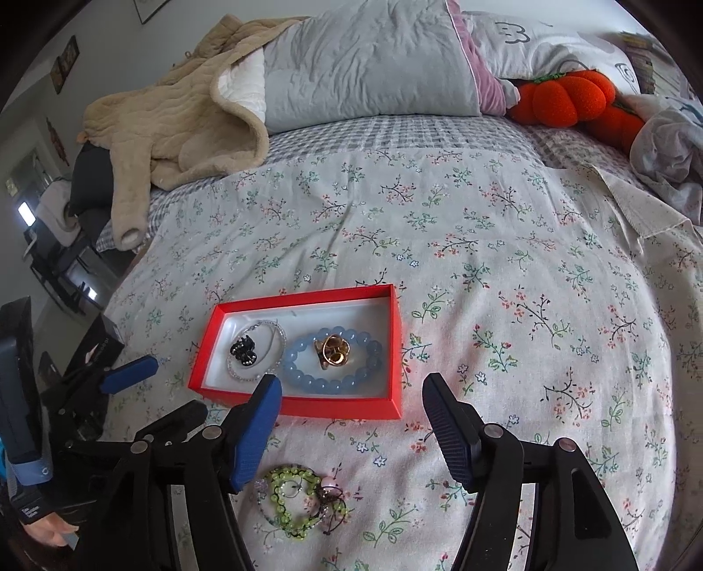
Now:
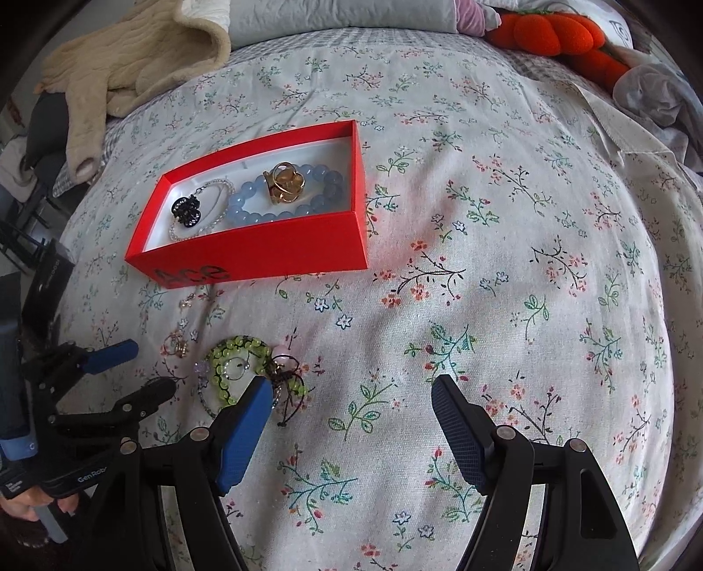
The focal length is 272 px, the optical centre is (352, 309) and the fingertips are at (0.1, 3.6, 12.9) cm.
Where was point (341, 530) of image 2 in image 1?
out of view
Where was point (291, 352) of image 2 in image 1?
[336, 481]
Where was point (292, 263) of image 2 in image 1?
[339, 413]
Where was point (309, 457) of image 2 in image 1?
[346, 557]
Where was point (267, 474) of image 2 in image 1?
[311, 564]
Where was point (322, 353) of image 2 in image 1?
[361, 484]
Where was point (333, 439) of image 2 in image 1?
[365, 546]
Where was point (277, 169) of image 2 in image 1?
[325, 336]
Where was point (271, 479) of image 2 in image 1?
[314, 568]
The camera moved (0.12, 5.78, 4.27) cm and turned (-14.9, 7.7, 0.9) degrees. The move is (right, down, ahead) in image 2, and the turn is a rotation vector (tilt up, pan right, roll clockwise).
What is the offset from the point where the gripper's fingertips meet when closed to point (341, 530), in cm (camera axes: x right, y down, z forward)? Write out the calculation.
Match in image 1: out of view, so can't triangulate
Estimated depth ≈ 11.6 cm
Right of the camera ≈ -0.6 cm
Down from the camera ≈ 12.5 cm
From the fingertips = (right, down, depth) − fingertips = (-0.6, 12.5, 11.6) − (0.1, 3.6, 12.9) = (-0.7, 8.9, -1.3) cm
If I closed now, would that point be between the fingertips? no
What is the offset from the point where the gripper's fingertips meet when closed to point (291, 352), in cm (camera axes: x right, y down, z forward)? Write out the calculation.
Match in image 1: (336, 481)
Lens distortion: too large to triangulate
Estimated depth ≈ 16.3 cm
Right of the camera ≈ -3.8 cm
Down from the camera ≈ 2.7 cm
From the fingertips = (right, down, depth) − fingertips = (-3.8, 2.7, 16.3) − (0.1, 3.6, 12.9) = (-3.9, -0.9, 3.4) cm
If I closed now, would that point be between the fingertips? no
